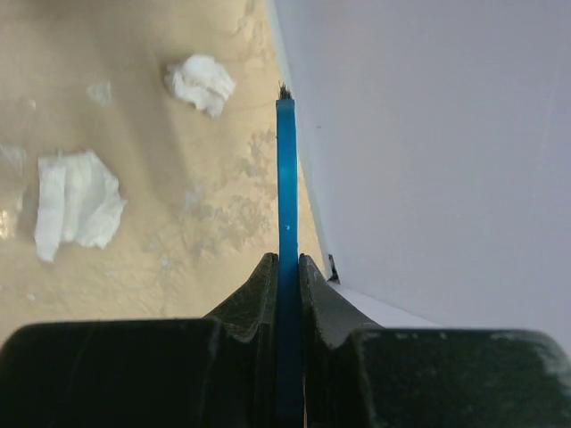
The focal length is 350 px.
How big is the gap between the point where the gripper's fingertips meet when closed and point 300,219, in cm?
29.9

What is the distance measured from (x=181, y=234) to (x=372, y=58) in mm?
244

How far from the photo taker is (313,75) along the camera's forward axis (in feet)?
1.260

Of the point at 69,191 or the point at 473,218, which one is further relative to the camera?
the point at 473,218

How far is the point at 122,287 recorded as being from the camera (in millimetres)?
286

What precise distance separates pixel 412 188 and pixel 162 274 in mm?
272

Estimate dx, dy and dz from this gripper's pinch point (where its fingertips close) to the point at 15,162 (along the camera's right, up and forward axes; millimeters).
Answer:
(-170, 53, 65)

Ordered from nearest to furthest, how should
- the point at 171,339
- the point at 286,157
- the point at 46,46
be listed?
the point at 171,339
the point at 286,157
the point at 46,46

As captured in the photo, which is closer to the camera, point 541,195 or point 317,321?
point 317,321

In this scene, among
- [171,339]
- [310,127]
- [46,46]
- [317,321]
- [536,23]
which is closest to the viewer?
[171,339]

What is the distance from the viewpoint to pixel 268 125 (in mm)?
369

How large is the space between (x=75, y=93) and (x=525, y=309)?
1.521ft

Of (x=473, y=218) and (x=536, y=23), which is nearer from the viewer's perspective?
(x=536, y=23)

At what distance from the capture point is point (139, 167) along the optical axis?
27.5 cm

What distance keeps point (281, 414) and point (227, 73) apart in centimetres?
26.9

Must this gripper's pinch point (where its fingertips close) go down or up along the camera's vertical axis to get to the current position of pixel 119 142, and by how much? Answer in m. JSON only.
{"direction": "up", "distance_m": 0.075}

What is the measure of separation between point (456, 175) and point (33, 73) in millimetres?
350

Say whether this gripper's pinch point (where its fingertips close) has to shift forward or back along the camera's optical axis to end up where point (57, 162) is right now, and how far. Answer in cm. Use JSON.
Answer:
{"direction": "forward", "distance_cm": 8.2}

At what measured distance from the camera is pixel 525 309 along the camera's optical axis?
38.0 centimetres

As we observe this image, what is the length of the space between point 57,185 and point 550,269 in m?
0.423

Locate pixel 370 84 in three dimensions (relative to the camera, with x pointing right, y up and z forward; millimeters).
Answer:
(78, 135, 348)

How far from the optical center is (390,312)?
51.7 centimetres

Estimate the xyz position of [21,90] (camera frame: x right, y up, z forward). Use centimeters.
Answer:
(-16.3, 7.8, 20.9)

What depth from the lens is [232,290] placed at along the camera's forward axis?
38.4 centimetres

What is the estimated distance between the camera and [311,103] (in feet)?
1.331

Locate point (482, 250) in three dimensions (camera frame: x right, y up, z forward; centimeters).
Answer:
(20.4, -3.3, 37.4)

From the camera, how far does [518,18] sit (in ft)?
0.819
